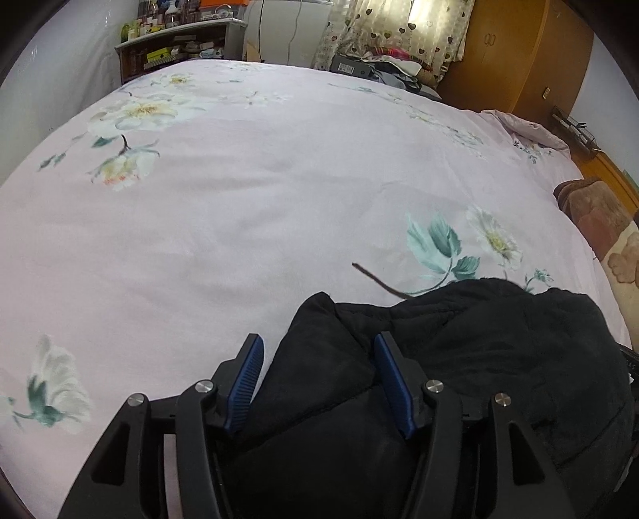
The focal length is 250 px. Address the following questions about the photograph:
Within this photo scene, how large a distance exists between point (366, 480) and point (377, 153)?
0.330 metres

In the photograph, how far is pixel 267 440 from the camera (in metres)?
0.092

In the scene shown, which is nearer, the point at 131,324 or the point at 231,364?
the point at 231,364

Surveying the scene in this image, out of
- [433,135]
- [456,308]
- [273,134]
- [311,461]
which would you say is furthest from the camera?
[433,135]

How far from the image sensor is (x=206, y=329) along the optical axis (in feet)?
0.415

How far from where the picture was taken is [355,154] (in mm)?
271

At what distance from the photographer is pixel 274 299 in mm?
149

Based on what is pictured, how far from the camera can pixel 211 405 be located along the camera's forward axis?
0.069 meters

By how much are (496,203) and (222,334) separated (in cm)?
42.2

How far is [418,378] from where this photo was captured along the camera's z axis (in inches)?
3.29

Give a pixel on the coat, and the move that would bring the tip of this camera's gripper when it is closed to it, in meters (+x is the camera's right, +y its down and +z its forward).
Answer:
(479, 359), offset (0.106, 0.020, -0.005)

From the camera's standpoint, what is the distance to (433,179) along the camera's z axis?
29.0cm

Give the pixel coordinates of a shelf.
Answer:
(176, 44)

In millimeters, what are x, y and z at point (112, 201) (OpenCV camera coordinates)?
(-175, -63, 151)

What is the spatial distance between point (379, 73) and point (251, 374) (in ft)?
5.164

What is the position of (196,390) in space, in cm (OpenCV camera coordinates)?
(-4.1, 4.0, 7.1)

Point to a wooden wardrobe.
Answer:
[515,52]

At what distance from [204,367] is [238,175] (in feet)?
0.540

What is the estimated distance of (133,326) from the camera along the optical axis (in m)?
0.112

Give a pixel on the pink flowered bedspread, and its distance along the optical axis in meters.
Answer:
(260, 220), 0.180 meters

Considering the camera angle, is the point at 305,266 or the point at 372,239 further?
the point at 372,239
